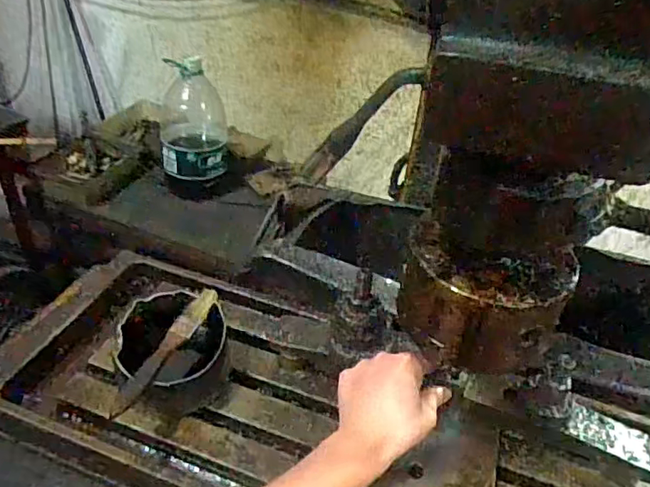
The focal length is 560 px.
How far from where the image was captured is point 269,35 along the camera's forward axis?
5.643ft

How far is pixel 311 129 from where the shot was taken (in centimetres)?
180.3

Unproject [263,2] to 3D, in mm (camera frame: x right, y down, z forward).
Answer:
(-184, -722, 1669)

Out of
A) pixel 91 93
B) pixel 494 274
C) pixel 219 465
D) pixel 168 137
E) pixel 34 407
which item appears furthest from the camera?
pixel 91 93

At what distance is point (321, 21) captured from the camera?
62.96 inches

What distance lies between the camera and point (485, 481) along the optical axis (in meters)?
0.465

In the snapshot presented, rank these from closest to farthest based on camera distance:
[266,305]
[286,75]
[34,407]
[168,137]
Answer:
[34,407] < [266,305] < [168,137] < [286,75]

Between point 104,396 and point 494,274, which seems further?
point 104,396

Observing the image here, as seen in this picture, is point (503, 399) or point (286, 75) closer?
point (503, 399)

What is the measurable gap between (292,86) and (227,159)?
347 millimetres

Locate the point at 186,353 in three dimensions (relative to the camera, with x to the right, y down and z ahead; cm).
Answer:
(-12.8, 10.1, 51.4)

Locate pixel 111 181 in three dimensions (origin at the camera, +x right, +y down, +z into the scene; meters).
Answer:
(-0.604, -0.174, 1.577)

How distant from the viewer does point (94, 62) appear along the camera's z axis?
2.032 metres

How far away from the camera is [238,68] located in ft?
5.977

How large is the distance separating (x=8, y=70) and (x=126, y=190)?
78.3 cm

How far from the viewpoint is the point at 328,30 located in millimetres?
1612

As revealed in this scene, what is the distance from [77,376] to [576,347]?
0.507 metres

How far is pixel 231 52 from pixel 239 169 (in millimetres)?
415

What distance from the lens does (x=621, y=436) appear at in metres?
0.487

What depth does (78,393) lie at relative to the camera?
21.25 inches

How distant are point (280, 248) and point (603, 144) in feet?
1.408

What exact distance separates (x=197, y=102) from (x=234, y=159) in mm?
233
